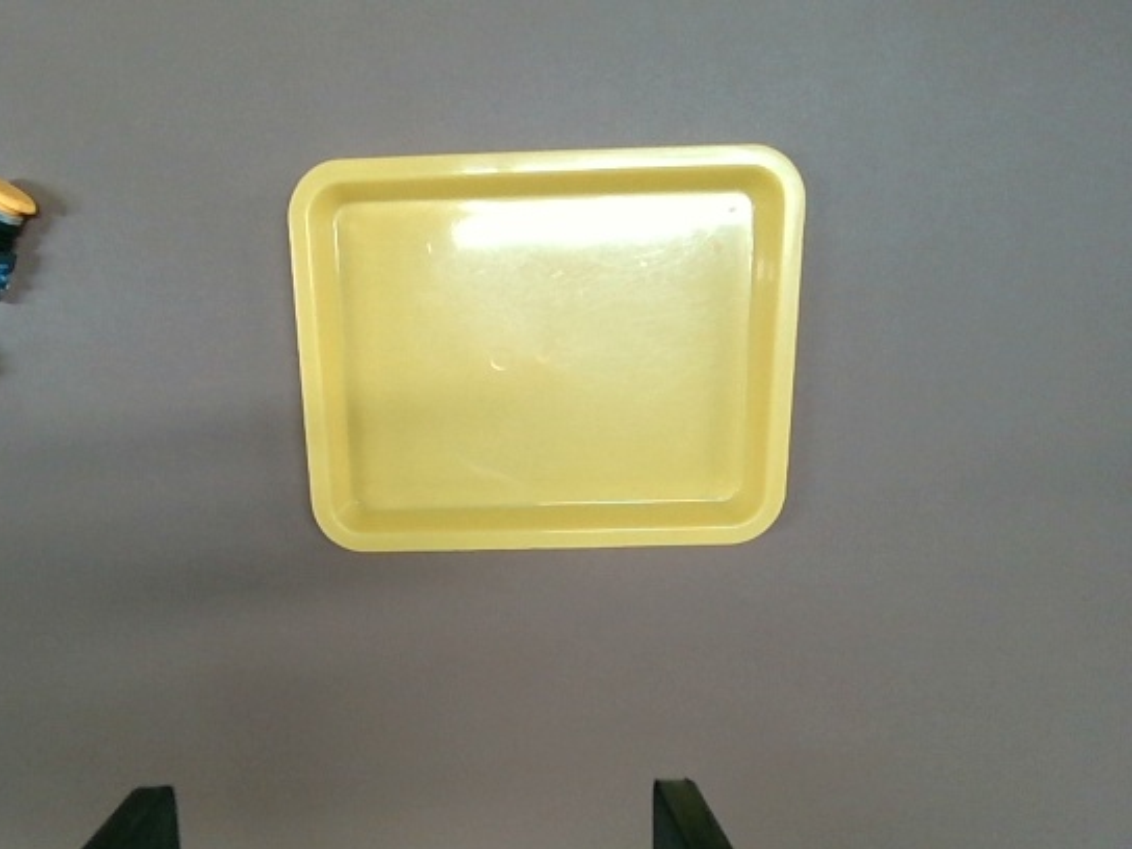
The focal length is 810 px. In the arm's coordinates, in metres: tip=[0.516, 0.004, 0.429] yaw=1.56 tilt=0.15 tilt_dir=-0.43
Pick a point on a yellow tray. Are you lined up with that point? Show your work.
Yellow tray: at (546, 338)
Where the gripper would land: (484, 437)
Offset right in the image ≈ 0.043 m
Offset up in the image ≈ 0.069 m
Image right, in the arm's axes = (cos(yaw), sin(yaw)) = (cos(1.56), sin(1.56)) = (0.011, 1.000)
Image up, in the arm's axes = (-sin(yaw), cos(yaw)) = (-1.000, 0.011)
Move = offset right × image right + offset up × image up = 0.043 × (0.011, 1.000) + 0.069 × (-1.000, 0.011) = (-0.069, 0.044) m
Goal = tip + move = (0.516, 0.004) + (-0.069, 0.044) = (0.447, 0.048) m
Distance to move = √((-0.069)² + 0.044²) = 0.082 m
Lined up (within 0.02 m)? 0.082 ≥ 0.02, so no
